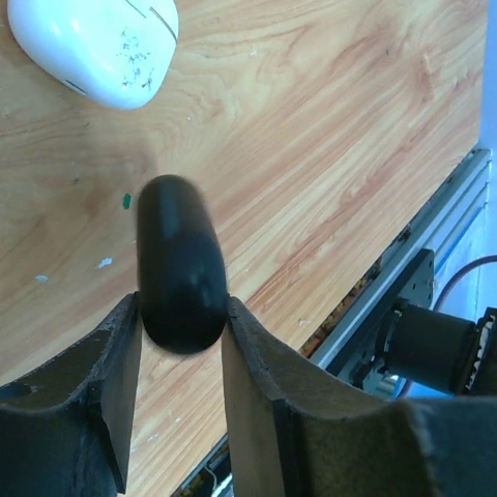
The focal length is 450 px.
Tell me how far the end effector's fingertips are from the white case located at (96, 41). I need it in centimetres. No need to be exact.
8 cm.
how far the black rounded charging case located at (181, 264) from gripper fingers
I need it in centimetres. No need to be exact.
4 cm.
